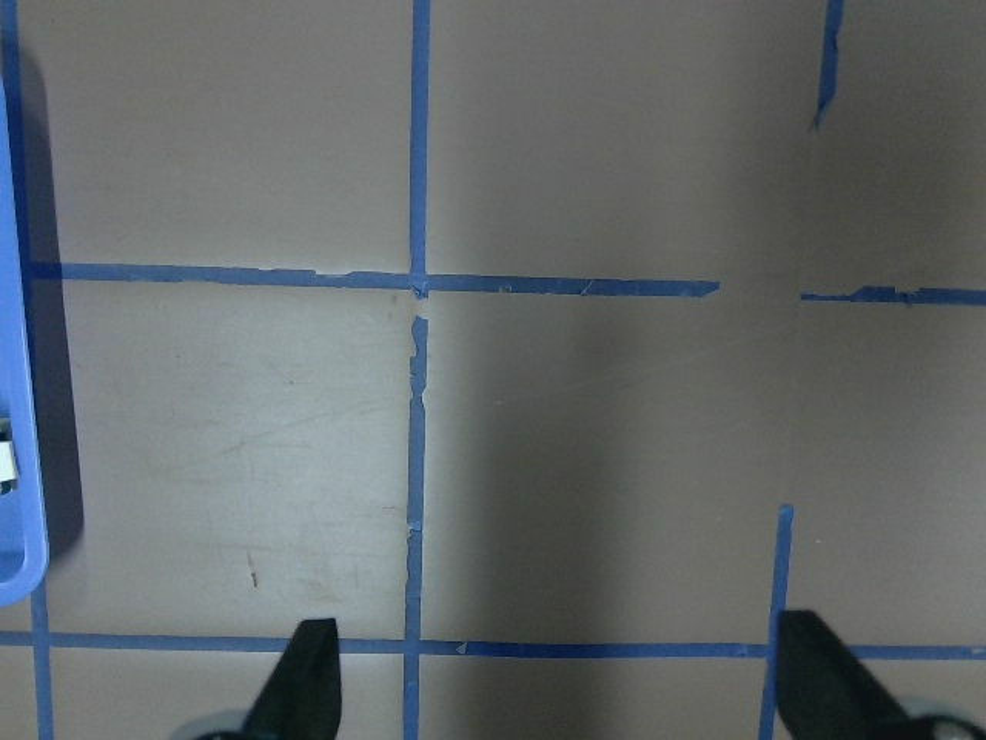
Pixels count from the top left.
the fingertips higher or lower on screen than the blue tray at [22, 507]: lower
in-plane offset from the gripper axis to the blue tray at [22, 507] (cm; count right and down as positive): [-29.4, 5.1]
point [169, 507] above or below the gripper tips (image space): above
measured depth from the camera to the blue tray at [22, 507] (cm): 41.9
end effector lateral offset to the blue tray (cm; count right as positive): -29.4
